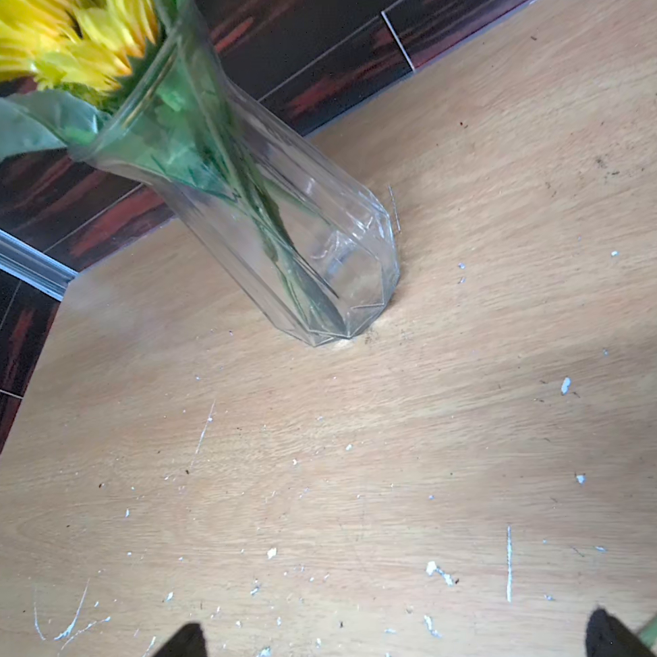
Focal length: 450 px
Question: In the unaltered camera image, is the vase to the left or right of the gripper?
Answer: left

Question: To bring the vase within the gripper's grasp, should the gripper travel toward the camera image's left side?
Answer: yes

